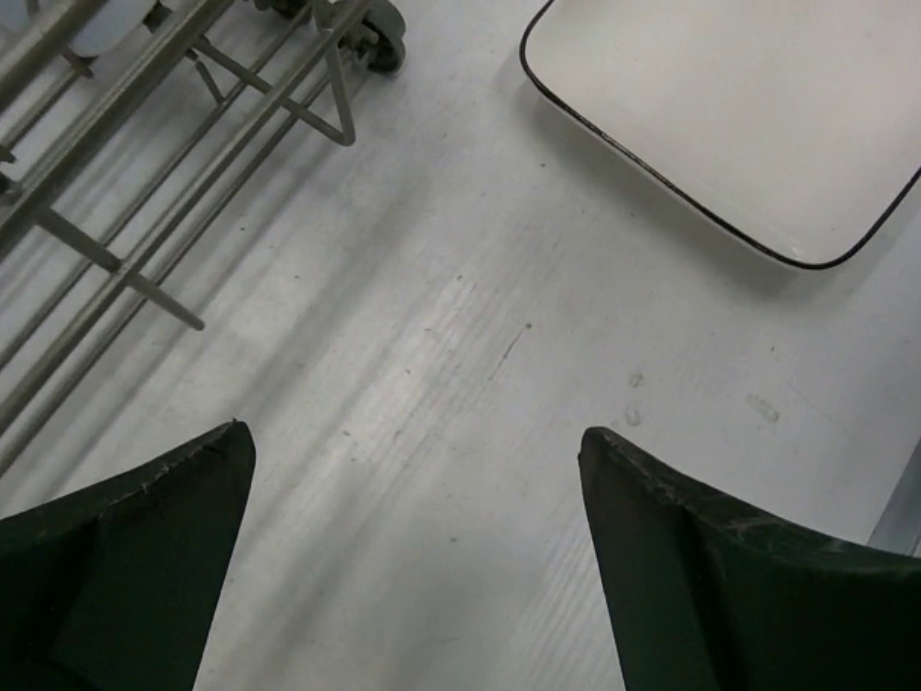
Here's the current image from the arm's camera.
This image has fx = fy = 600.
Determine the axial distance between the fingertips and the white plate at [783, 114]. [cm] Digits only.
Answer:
16.5
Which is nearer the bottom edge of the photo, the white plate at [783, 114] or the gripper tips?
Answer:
the gripper tips
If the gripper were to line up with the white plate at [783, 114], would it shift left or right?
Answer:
right
